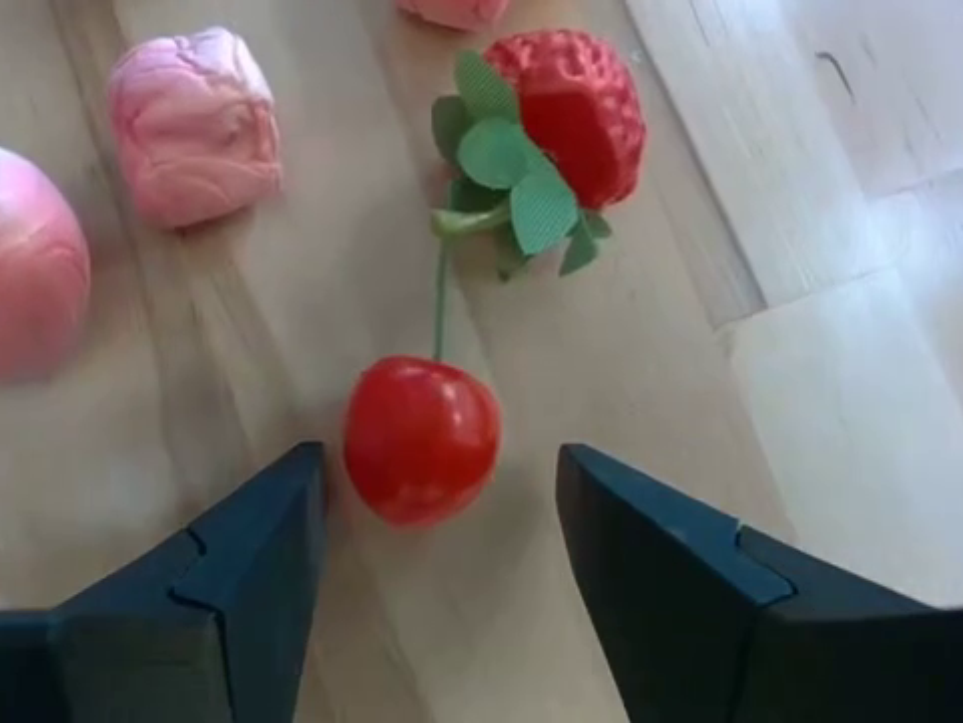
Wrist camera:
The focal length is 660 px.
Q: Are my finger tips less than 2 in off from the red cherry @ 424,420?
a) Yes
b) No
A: a) Yes
